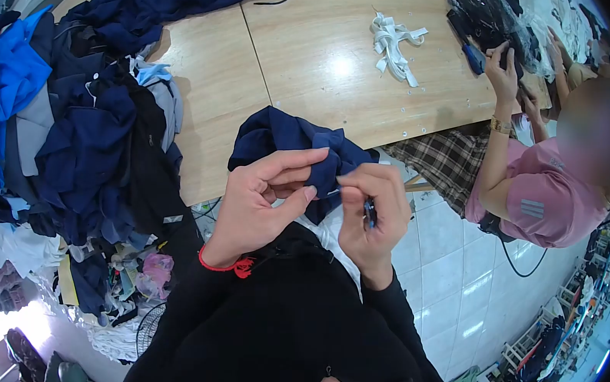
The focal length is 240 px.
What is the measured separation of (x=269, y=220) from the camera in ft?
0.784

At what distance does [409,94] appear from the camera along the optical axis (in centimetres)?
52.2

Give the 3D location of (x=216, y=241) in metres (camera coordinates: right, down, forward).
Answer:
(-0.101, 0.058, 0.252)

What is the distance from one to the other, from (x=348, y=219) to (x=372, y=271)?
0.098m

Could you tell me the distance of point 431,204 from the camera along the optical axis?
4.666ft

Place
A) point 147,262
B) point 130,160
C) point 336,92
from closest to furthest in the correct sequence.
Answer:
point 130,160
point 336,92
point 147,262

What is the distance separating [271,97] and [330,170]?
327mm

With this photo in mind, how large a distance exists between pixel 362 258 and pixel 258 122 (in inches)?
12.43

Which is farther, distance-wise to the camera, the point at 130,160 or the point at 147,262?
the point at 147,262

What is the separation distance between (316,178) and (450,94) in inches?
21.58

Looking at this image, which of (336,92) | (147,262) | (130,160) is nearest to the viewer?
(130,160)

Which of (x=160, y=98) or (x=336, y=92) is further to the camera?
(x=336, y=92)

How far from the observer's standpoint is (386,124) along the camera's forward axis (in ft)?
1.732

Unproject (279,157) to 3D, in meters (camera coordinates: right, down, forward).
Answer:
(-0.025, -0.033, 0.230)

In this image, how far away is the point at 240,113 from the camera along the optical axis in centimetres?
50.2

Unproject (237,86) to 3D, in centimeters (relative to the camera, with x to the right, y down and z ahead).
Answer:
(-15.2, -24.4, 49.7)

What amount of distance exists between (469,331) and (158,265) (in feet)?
8.959

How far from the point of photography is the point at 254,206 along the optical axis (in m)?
0.239

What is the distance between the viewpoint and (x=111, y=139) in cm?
35.3

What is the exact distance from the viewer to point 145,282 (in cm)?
79.0

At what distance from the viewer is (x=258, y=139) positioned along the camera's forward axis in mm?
462

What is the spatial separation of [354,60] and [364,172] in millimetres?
398
